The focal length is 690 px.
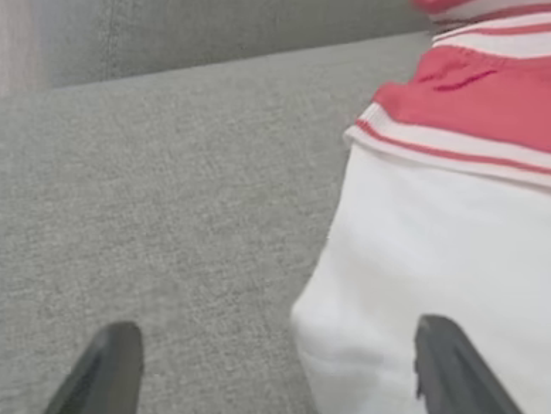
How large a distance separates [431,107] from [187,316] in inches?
4.02

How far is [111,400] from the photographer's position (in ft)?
0.291

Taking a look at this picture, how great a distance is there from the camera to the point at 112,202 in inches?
7.65

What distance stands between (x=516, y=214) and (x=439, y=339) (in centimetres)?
9.2

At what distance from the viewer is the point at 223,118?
0.231m

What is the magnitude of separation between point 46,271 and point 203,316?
0.043m

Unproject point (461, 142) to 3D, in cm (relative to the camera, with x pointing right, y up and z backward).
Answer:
(5.2, 1.8, -19.8)

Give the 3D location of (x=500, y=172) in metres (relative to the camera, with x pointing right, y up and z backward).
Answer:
(0.060, 0.009, -0.187)

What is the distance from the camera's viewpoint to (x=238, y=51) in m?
0.416

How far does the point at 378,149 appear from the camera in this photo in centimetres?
20.0

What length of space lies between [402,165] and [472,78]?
55 millimetres

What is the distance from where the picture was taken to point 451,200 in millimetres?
183

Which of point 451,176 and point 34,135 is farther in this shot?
point 34,135

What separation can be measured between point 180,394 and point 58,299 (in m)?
0.042

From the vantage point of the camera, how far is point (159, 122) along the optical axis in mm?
232

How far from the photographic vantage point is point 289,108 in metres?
0.235

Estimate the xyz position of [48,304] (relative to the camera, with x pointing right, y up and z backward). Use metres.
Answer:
(-0.054, -0.023, -0.164)

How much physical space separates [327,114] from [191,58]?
203 mm

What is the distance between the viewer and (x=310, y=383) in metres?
0.139
